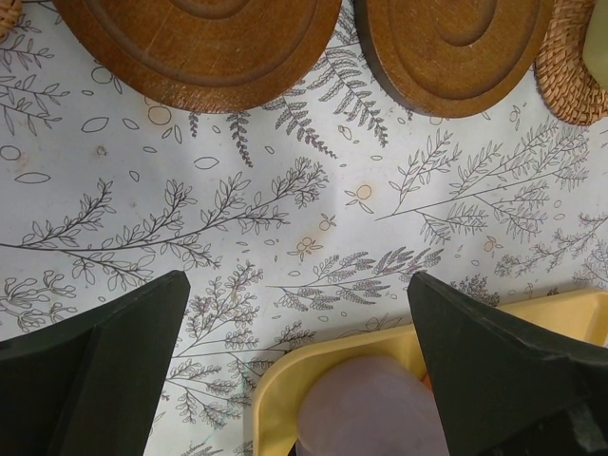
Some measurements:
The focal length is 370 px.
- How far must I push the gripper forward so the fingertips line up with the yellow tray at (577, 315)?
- 2.4in.
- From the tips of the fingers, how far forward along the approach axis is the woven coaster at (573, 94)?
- 4.8in.
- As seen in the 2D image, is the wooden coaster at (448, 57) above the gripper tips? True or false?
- True.
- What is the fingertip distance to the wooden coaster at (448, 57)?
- 5.2in.
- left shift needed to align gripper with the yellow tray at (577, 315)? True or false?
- False.
